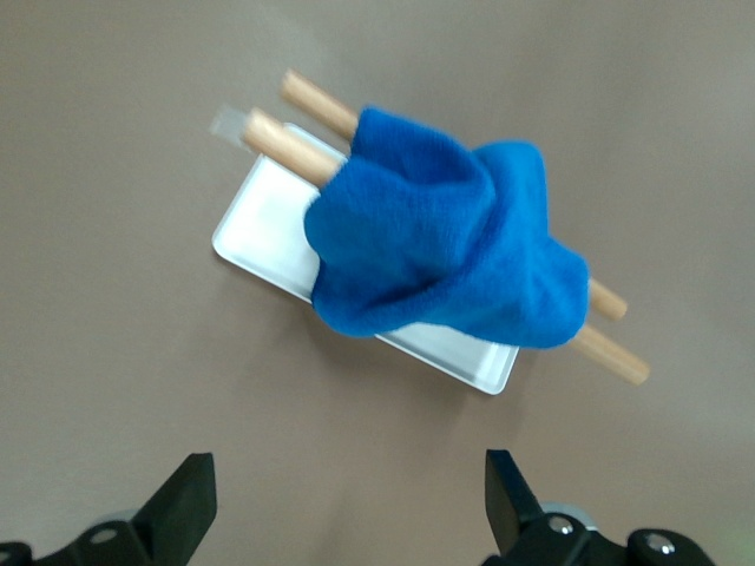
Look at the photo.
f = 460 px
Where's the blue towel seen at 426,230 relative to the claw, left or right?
right
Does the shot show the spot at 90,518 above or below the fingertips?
below
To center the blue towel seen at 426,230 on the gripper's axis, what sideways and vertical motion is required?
right 3.0 centimeters; up 8.4 centimeters
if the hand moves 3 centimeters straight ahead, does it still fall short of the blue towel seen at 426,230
yes
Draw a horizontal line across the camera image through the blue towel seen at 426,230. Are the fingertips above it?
no
